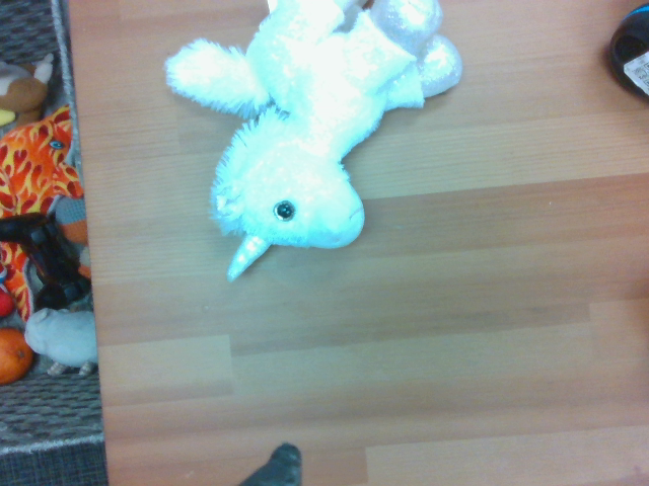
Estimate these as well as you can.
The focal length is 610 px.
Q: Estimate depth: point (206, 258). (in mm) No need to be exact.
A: 408mm
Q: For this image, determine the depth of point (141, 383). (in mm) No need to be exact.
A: 403mm
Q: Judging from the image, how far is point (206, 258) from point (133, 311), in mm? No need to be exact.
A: 59mm
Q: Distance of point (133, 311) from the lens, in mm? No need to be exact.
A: 407mm
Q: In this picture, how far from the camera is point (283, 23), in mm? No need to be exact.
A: 369mm
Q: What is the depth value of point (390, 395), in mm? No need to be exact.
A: 400mm
